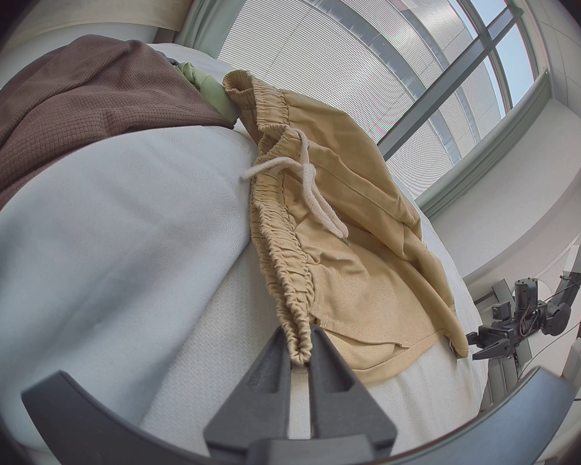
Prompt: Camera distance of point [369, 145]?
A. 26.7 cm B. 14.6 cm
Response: B. 14.6 cm

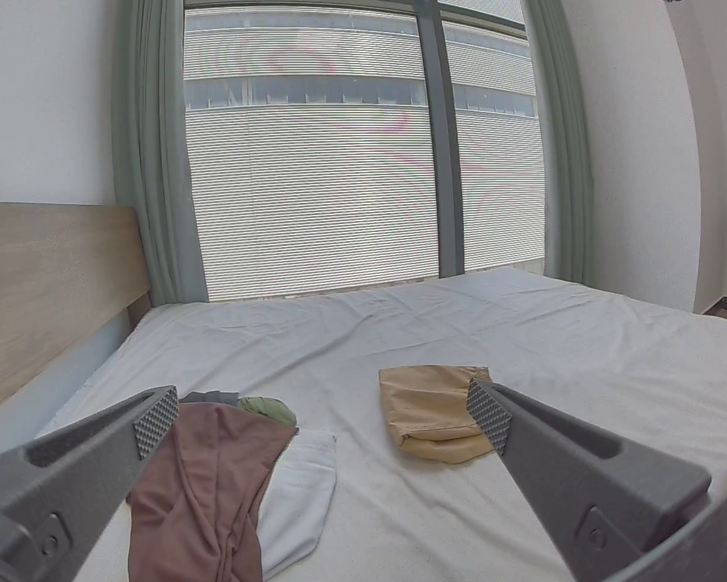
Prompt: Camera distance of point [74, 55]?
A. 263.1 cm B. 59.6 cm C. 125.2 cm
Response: B. 59.6 cm

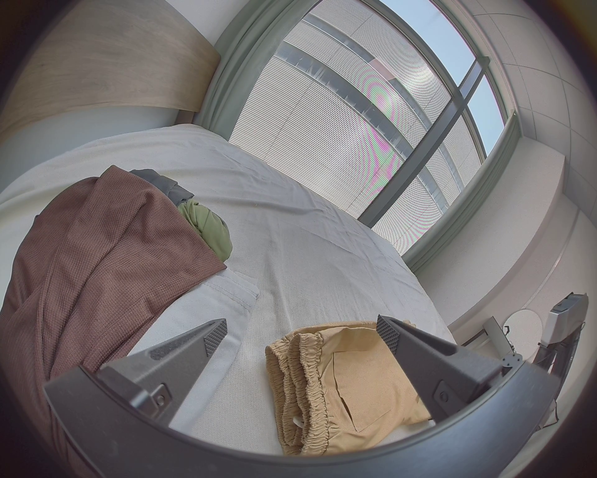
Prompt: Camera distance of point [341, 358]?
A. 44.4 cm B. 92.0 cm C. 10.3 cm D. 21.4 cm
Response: D. 21.4 cm

